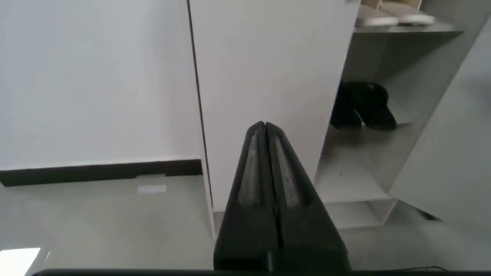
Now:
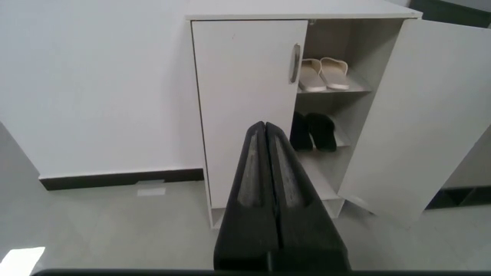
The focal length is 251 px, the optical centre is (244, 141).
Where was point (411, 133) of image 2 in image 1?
out of view
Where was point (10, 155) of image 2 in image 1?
out of view
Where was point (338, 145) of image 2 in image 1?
[398, 122]
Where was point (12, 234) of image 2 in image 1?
out of view
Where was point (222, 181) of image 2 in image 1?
[229, 173]
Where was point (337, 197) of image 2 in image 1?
[387, 197]
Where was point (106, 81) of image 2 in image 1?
[66, 31]
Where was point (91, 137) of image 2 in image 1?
[55, 115]
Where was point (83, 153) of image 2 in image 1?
[46, 137]
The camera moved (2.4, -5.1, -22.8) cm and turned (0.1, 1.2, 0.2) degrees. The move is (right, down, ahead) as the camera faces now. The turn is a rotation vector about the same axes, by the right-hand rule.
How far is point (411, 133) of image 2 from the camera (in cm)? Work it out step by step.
Match in image 1: out of view, so can't triangulate
Depth by eye: about 61.0 cm
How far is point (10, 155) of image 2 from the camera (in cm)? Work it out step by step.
Match in image 1: out of view, so can't triangulate
Depth by eye: about 105.9 cm
